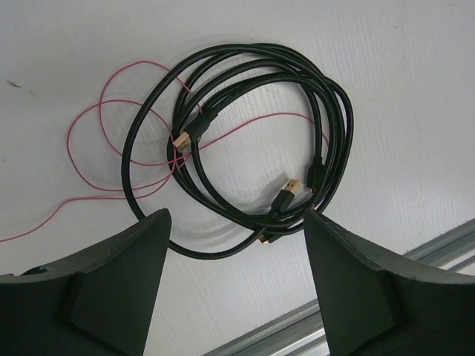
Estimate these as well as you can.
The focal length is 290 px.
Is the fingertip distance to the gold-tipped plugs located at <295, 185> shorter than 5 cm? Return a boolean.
False
